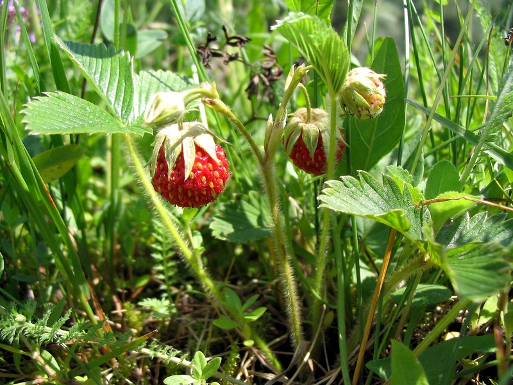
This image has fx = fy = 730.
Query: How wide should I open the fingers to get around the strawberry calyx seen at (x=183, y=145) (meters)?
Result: 0.011 meters
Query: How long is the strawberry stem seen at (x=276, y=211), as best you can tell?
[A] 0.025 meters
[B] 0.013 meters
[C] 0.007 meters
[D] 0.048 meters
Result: D
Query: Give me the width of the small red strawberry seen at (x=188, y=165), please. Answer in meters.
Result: 0.014 meters
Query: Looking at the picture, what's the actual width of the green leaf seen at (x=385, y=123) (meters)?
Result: 0.011 meters
